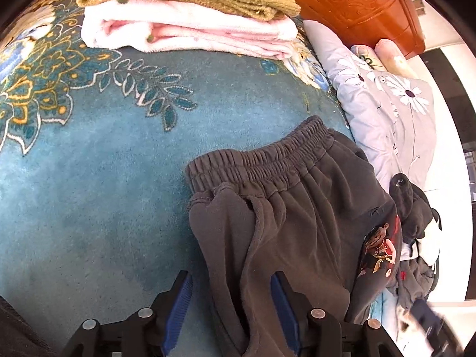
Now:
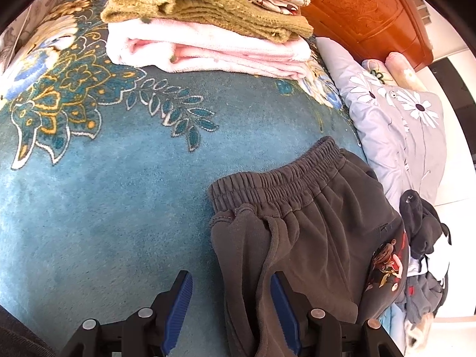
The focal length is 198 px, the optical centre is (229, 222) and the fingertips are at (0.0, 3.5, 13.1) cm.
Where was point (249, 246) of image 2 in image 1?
[232, 228]
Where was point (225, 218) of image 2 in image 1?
[203, 199]
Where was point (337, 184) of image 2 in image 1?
[325, 164]
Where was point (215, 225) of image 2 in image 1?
[193, 208]
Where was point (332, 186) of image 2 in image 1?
[320, 167]
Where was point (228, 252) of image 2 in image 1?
[209, 237]
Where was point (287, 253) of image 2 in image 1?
[273, 236]
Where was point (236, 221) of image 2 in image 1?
[215, 200]
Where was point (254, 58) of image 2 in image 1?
[237, 36]
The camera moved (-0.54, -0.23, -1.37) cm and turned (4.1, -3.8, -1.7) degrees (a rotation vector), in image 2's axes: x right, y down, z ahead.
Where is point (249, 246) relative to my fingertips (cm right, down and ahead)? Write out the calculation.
Same point in image 1: (232, 228)
Lens distortion: small
Without the rotation = (232, 228) rotated by (-4.1, 3.8, 1.7) degrees = (245, 243)
Disparity in x = 245 − 249 = -4 px, too small to triangulate
Depth by eye ≈ 14.9 cm
Right of the camera = (x − centre x) × depth / focal length = (249 − 229) × 14.9 / 198 = 1.5 cm
Down from the camera = (y − centre y) × depth / focal length = (246 − 222) × 14.9 / 198 = 1.8 cm
From the fingertips = (right, down, depth) − fingertips = (1.5, 1.8, 14.9) − (0.0, 3.5, 13.1) = (1.5, -1.7, 1.8) cm
Would closing now pinch that exact spot? no
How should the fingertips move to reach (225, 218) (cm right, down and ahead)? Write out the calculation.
Same point in image 1: (203, 199)
Lens distortion: small
Without the rotation = (203, 199) rotated by (-4.1, 3.8, 1.7) degrees = (217, 213)
Disparity in x = 217 − 225 = -8 px, too small to triangulate
Depth by eye ≈ 15.2 cm
Right of the camera = (x − centre x) × depth / focal length = (225 − 229) × 15.2 / 198 = -0.3 cm
Down from the camera = (y − centre y) × depth / focal length = (218 − 222) × 15.2 / 198 = -0.3 cm
From the fingertips = (right, down, depth) − fingertips = (-0.3, -0.3, 15.2) − (0.0, 3.5, 13.1) = (-0.3, -3.8, 2.1) cm
Would closing now pinch that exact spot? no
